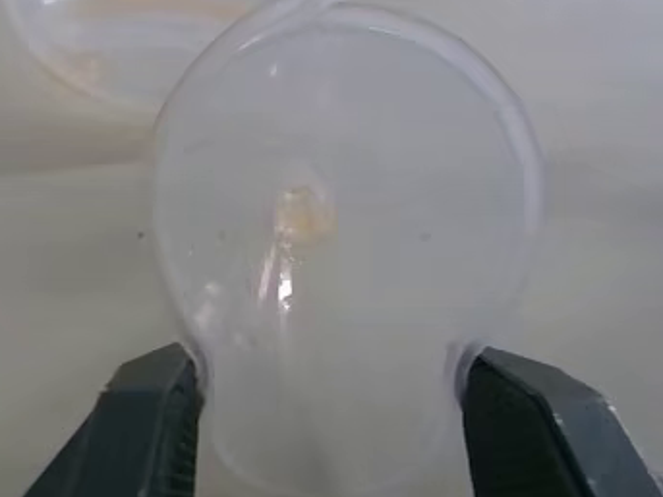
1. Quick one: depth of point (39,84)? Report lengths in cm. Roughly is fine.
16cm
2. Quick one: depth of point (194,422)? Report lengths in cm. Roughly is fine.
9cm
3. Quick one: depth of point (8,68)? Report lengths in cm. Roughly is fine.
16cm
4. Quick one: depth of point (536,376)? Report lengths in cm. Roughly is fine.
8cm
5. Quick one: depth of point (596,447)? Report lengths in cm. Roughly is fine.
7cm
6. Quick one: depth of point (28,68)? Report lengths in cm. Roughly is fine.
16cm
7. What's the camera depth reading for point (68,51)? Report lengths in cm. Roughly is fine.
16cm
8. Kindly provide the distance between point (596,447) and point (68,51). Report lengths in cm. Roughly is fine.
14cm
